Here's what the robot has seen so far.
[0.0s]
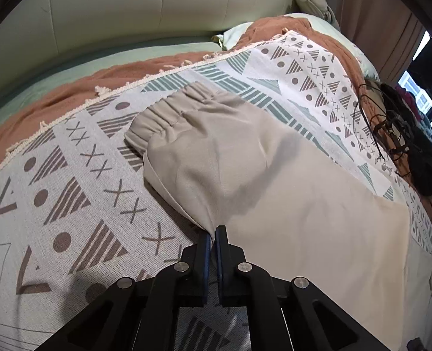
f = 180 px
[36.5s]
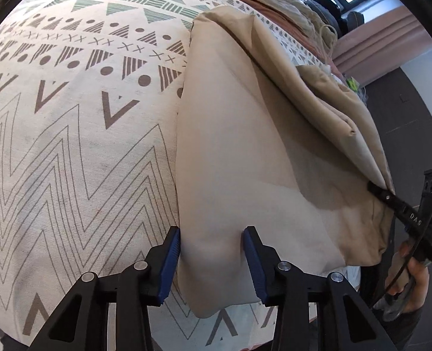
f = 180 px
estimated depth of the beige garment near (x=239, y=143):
6.2 inches.
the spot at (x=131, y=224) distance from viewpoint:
4.8 inches.
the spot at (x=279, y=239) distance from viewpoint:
6.0 inches.
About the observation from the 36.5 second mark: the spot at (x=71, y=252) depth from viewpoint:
3.6 inches.
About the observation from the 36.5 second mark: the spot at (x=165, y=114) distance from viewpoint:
6.5 inches.
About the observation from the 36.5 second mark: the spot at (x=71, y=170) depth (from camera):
4.2 inches.
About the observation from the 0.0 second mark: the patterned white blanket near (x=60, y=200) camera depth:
3.8 inches.
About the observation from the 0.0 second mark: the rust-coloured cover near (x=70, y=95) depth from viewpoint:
6.4 inches.
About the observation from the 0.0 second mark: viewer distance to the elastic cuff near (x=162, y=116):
5.8 inches.
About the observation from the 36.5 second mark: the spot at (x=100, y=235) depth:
4.2 inches.
